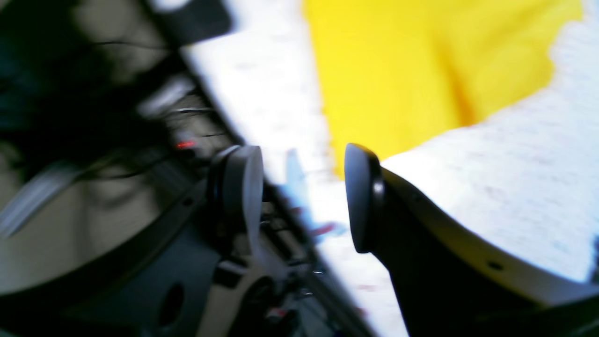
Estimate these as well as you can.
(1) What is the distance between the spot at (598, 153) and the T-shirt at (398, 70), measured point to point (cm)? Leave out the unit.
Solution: 47.4
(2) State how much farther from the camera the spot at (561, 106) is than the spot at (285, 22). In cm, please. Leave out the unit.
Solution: 17.6
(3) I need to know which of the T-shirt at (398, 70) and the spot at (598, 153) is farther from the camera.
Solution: spot at (598, 153)
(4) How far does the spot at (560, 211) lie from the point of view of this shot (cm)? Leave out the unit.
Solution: 40.0
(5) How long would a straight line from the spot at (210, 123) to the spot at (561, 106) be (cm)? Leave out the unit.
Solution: 48.7
